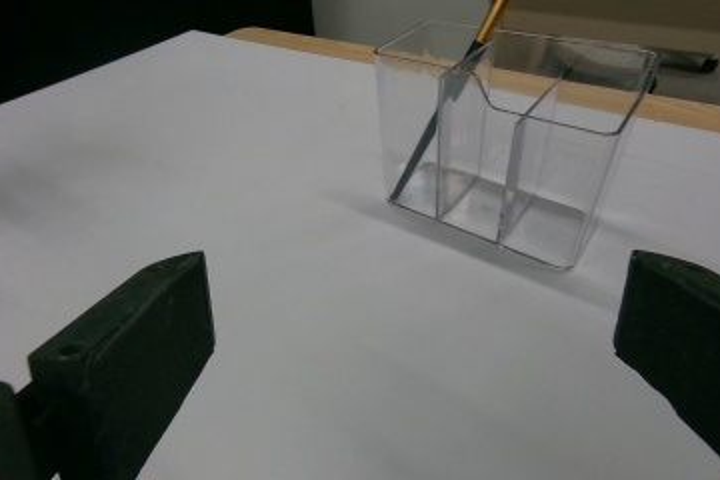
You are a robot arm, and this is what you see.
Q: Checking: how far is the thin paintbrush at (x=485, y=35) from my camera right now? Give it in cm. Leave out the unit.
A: 23.8
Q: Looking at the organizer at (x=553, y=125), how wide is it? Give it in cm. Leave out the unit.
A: 12.7
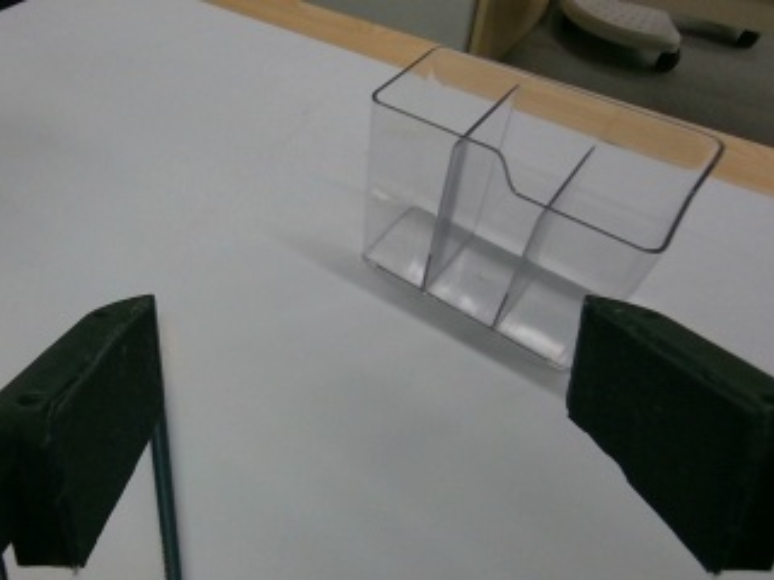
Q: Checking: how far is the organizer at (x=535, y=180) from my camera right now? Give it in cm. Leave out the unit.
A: 25.1
